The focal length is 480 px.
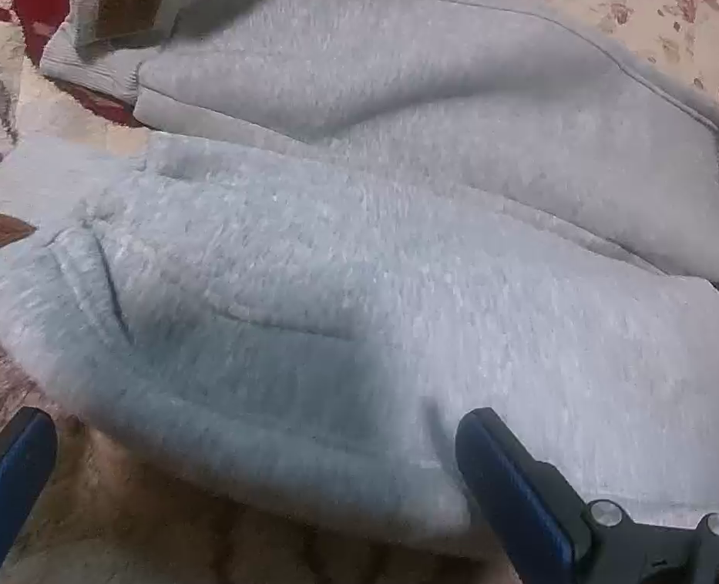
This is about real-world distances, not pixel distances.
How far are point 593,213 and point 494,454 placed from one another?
0.231 m

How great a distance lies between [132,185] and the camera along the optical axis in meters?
0.152

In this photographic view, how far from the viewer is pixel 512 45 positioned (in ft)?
0.924

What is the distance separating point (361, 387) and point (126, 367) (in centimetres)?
6.8

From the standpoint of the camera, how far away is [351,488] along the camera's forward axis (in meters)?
0.102

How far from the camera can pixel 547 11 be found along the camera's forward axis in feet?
0.978

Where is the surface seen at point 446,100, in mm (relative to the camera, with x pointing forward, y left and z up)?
(264, -56, 112)

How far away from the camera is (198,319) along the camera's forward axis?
0.143 m

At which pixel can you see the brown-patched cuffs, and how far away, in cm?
[122,2], 17.8 cm

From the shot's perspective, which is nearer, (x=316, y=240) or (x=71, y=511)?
(x=71, y=511)

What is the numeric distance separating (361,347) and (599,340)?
4.51 inches

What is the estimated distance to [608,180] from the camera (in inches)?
11.35

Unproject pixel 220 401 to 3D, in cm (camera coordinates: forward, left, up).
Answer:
(12.4, 3.7, -3.1)

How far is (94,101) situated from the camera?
226 mm

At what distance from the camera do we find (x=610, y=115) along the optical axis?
33.0 centimetres

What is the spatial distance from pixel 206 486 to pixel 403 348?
0.270ft

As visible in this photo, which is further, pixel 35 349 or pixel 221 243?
pixel 221 243

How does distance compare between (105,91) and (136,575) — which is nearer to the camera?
(136,575)

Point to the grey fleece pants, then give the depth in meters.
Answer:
[384, 233], 0.205 meters
